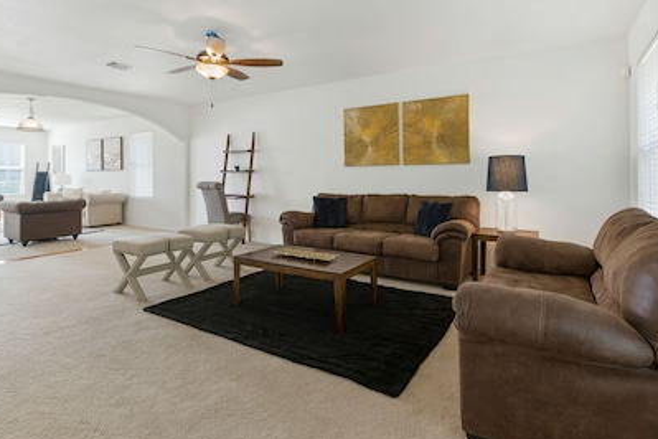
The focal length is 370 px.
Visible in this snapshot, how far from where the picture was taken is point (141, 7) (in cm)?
278

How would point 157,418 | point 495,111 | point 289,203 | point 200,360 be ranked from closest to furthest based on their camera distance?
1. point 157,418
2. point 200,360
3. point 495,111
4. point 289,203

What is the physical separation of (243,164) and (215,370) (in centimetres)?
479

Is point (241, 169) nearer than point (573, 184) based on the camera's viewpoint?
No

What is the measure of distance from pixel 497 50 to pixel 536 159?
1297 mm

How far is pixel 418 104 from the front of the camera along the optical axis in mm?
4769

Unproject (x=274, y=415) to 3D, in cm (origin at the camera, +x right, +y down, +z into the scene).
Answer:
(-27, 90, 194)

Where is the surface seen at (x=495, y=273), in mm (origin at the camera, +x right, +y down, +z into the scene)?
(1140, 327, 2685)

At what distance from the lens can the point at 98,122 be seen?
346 inches

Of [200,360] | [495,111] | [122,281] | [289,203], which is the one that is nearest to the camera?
[200,360]

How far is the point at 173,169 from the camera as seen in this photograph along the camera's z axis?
749cm

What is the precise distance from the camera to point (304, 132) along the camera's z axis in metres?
5.80

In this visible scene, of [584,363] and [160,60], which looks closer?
[584,363]

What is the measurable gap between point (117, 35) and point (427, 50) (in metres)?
3.24

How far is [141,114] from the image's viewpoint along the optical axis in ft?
20.6

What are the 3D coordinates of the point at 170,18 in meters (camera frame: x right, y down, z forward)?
(-1.38, -1.77, 2.99)

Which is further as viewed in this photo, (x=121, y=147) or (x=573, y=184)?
(x=121, y=147)

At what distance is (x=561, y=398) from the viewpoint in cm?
154

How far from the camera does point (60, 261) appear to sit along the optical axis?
16.3 feet

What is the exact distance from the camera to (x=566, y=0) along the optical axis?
9.23 ft

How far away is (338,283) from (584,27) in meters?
3.30

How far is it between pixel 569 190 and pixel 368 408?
3.42 m

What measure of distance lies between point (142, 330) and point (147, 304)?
0.59 metres
